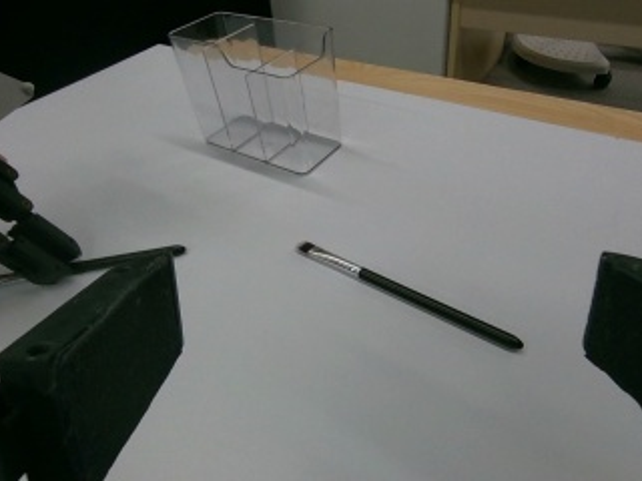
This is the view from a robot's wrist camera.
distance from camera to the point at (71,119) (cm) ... 49.7
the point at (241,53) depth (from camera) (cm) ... 37.7
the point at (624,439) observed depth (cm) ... 18.9
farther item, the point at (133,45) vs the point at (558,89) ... point at (558,89)
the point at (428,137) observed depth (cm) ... 38.9
